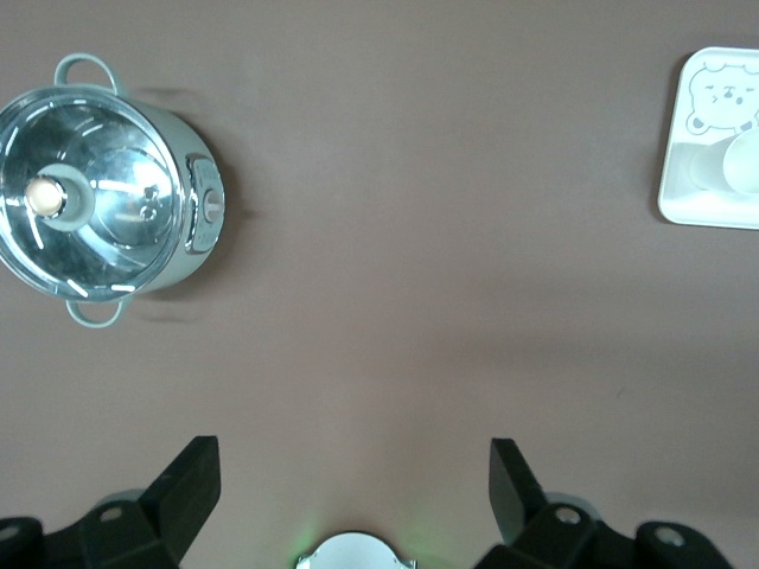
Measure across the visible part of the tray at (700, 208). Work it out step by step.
True size ≈ 22.5 cm
Opposite edges: (708, 48), (708, 225)
Apparent size = 225 − 48 = 177 px
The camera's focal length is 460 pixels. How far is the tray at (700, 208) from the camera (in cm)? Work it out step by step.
Depth = focal length × true size ÷ apparent size = 460 × 22.5 ÷ 177 = 58.5 cm
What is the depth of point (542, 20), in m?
0.59
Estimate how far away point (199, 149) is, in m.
0.57
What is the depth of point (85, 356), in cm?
69.0
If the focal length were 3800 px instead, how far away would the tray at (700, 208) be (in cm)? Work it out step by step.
Depth = focal length × true size ÷ apparent size = 3800 × 22.5 ÷ 177 = 483.1 cm
